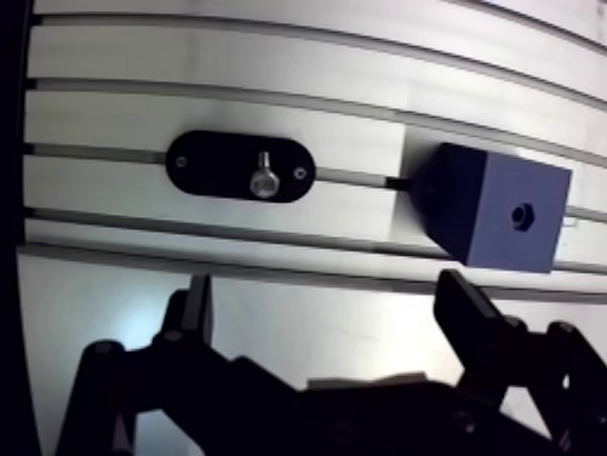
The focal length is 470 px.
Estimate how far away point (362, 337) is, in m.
0.35
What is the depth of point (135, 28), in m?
0.30
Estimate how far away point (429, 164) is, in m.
0.32
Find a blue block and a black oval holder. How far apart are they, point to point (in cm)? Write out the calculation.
Blue block: at (488, 195), depth ≈ 26.0 cm
Black oval holder: at (212, 157), depth ≈ 31.4 cm
Offset across the image ≈ 17.5 cm
Depth offset = 31.4 - 26.0 = 5.4 cm
Straight-line distance = sqrt(offset across the image^2 + depth offset^2) = sqrt(17.5^2 + 5.4^2) = 18.3 cm
